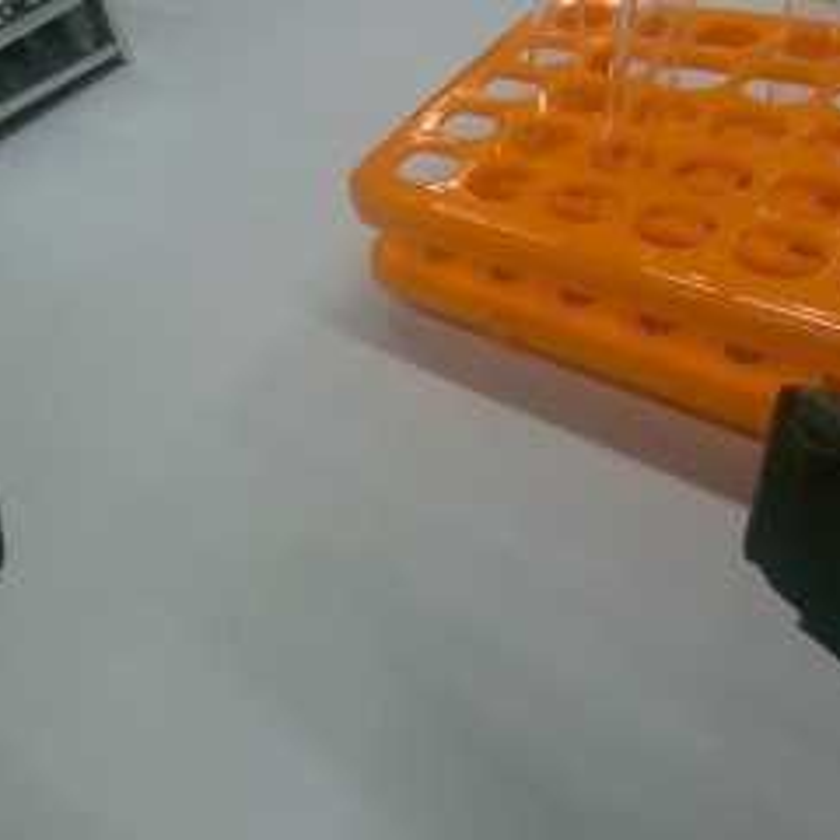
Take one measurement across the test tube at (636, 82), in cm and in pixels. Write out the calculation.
Physical size ≈ 1.8 cm
Endpoints: (609, 78), (674, 89)
Apparent size = sqrt((674 - 609)^2 + (89 - 78)^2) = 66 px
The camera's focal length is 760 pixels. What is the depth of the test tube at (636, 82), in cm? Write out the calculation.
Distance = focal length * physical size / apparent size = 760 * 1.8 / 66 = 20.7 cm
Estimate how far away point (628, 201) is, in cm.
18.2
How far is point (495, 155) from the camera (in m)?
0.20
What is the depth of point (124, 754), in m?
0.17
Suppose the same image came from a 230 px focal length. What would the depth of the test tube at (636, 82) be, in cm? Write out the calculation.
Distance = focal length * physical size / apparent size = 230 * 1.8 / 66 = 6.3 cm
